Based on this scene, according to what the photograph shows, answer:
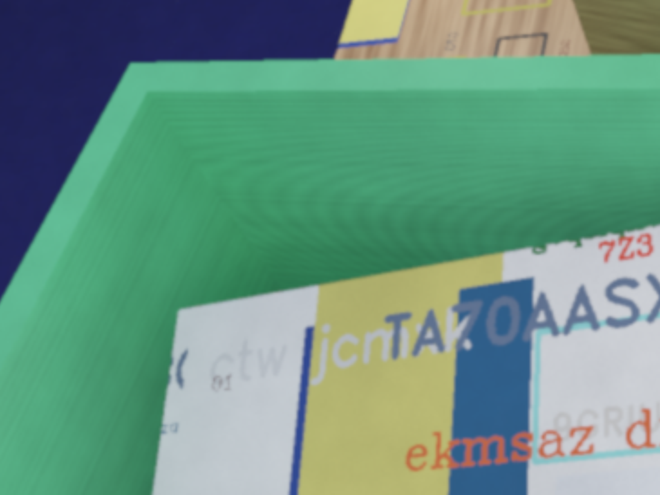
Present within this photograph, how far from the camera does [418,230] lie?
52.1cm

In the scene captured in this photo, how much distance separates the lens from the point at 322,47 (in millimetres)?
2296

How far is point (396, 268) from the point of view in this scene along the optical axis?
1.794ft

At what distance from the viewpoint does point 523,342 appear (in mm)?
401

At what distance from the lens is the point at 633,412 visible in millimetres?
374

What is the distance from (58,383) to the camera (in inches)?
18.57
